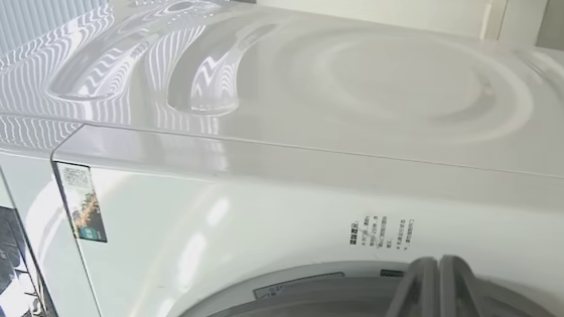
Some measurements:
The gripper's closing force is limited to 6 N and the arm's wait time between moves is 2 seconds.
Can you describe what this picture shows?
A close, tilted view of the top and front of a glossy white front-loading washing machine, with a sticker, small printed text and part of its round door visible, and dark gripper fingers at the bottom edge.

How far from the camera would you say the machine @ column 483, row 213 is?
13.8 inches

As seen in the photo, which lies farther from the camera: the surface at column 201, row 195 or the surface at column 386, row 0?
The surface at column 386, row 0

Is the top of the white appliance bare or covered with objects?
bare

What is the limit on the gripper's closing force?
The gripper's closing force is limited to 6 N.

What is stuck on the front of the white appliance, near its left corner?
a colourful rectangular sticker

